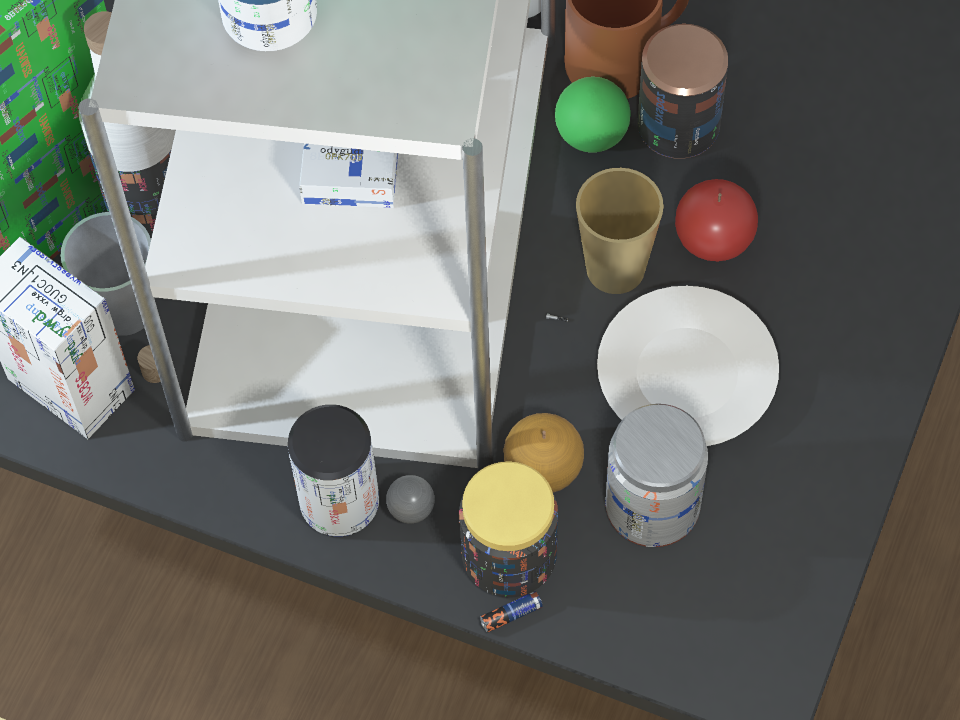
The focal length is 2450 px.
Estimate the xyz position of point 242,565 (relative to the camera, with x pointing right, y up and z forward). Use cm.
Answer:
(-28.8, -24.9, 296.7)

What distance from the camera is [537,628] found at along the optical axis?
1982 millimetres

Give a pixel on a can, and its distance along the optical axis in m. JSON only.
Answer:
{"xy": [682, 90], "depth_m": 2.085}

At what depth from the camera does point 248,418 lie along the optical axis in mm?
2053

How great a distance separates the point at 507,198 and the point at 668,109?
6.34 inches

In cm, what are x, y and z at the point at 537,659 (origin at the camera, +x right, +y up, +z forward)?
(4.6, -24.1, 197.3)

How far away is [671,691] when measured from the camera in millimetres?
1955

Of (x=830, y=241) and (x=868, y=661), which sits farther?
(x=868, y=661)

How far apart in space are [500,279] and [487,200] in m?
0.25

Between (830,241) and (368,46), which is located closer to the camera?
(368,46)

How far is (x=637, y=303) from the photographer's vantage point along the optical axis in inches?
82.53

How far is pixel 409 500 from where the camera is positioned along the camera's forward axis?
1.99 metres

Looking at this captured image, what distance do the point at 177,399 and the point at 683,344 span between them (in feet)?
1.42

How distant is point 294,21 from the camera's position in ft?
5.28

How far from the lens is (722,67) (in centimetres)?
209.4

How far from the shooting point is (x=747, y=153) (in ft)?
7.16

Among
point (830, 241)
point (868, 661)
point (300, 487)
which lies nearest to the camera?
point (300, 487)

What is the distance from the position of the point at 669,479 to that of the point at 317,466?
275 millimetres
